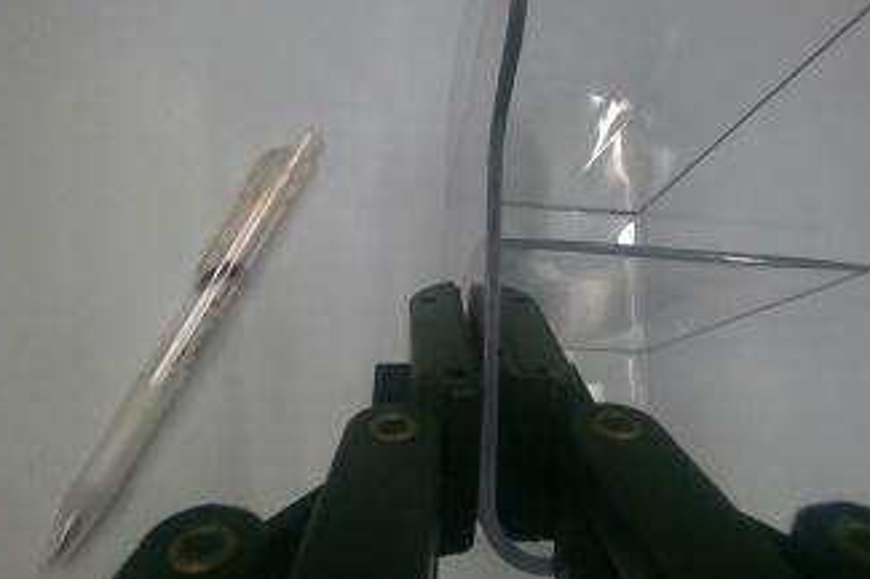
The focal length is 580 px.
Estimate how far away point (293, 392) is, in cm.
18.3
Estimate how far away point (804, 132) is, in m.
0.246
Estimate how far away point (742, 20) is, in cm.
25.5
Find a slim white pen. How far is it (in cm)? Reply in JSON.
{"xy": [279, 170], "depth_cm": 20.0}
